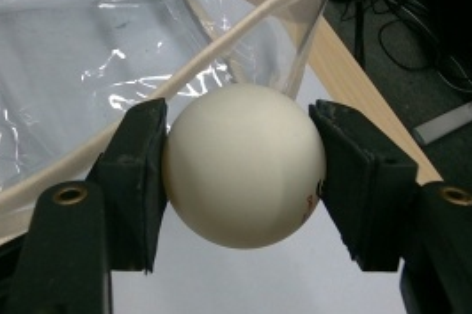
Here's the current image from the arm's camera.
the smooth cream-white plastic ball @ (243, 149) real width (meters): 0.036
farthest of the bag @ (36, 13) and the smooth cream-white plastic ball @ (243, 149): bag
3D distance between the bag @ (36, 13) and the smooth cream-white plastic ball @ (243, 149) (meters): 0.335
